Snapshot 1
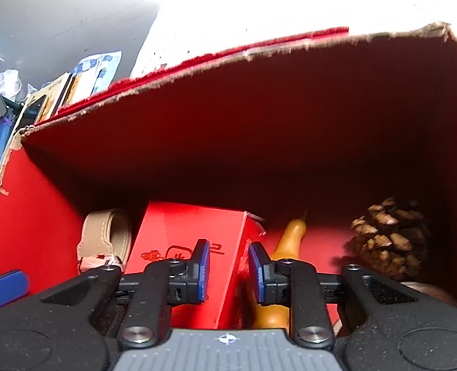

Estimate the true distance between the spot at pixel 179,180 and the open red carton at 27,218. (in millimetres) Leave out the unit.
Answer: 142
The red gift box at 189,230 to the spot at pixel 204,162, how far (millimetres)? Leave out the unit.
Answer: 58
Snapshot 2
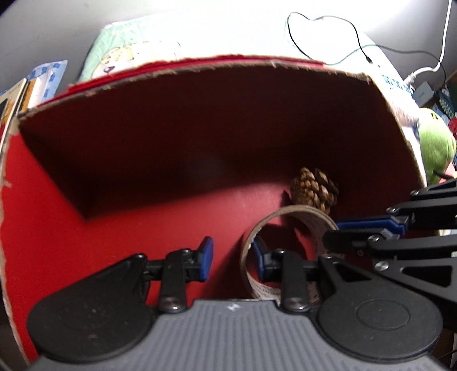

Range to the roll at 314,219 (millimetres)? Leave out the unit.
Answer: 179
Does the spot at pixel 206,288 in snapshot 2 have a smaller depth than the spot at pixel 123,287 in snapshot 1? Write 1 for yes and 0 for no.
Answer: 0
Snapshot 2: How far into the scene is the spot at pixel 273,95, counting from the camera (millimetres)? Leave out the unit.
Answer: 163
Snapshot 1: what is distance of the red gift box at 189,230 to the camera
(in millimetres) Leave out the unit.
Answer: 212
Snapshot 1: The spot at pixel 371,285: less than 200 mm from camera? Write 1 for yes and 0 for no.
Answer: 1
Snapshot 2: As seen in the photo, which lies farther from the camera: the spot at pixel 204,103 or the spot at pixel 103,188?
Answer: spot at pixel 103,188
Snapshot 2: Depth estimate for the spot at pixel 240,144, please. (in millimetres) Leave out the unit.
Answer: 223
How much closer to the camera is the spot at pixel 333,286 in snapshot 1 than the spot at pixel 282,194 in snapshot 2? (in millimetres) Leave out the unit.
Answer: 144
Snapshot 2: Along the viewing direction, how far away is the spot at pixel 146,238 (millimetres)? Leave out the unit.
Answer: 197
